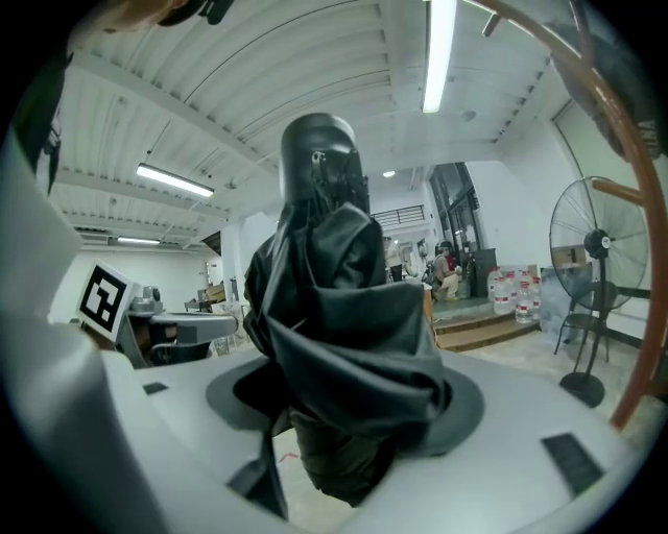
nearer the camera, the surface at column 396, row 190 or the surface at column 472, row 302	the surface at column 472, row 302
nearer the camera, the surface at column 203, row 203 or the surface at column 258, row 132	the surface at column 258, row 132
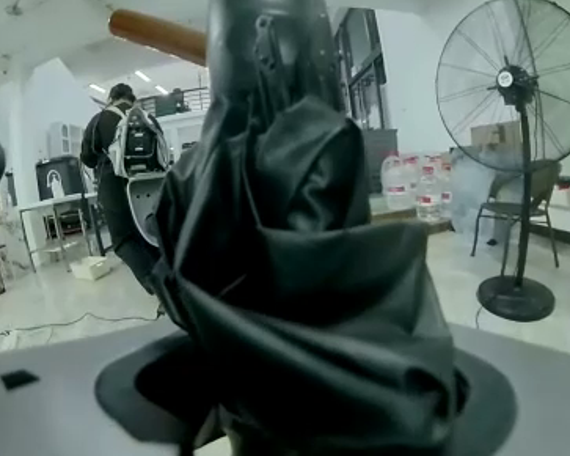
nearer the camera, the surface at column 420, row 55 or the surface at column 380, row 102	the surface at column 420, row 55
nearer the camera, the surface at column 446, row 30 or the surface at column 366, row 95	the surface at column 446, row 30
